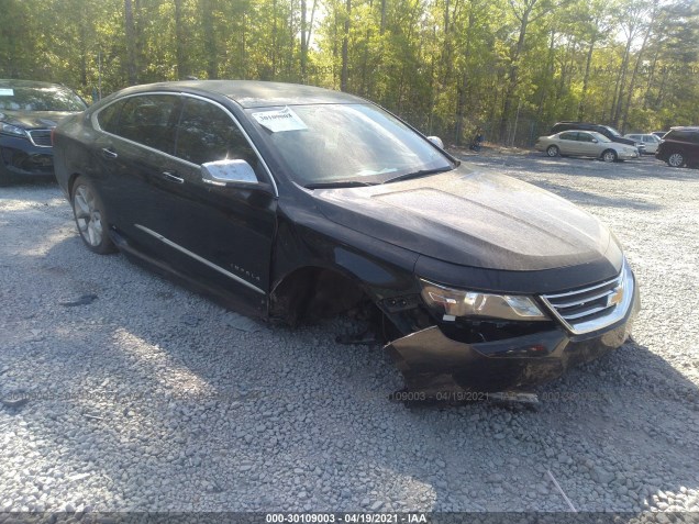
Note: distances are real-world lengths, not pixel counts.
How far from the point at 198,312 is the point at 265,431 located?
60.5 inches

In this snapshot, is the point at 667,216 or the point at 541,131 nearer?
the point at 667,216

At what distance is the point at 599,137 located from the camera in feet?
85.5

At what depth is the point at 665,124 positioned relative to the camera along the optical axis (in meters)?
51.9

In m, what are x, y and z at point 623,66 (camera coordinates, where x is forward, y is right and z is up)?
(43.61, 22.50, 16.05)

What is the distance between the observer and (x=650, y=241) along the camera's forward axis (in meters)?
6.70

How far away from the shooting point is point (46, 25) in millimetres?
18727

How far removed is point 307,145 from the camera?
3454mm

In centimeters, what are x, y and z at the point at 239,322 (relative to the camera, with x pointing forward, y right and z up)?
(383, -80, -44)

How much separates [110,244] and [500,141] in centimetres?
3307

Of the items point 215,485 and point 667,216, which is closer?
point 215,485

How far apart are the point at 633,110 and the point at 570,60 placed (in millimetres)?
10359

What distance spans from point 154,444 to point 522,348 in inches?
70.8

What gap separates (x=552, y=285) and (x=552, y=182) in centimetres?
1223

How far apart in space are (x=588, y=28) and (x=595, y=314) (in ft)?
132

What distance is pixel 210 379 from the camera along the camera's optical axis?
10.2 feet

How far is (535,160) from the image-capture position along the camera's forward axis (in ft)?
76.8

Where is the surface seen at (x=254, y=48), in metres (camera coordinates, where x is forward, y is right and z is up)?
(26.04, -4.66, 10.44)

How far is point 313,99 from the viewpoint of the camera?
4036 millimetres

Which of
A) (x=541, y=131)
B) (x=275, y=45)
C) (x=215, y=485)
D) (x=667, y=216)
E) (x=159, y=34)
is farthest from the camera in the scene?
(x=541, y=131)

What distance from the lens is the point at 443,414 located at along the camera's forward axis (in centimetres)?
288

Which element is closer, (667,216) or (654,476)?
(654,476)

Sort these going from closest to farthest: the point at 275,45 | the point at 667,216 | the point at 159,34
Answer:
the point at 667,216, the point at 159,34, the point at 275,45
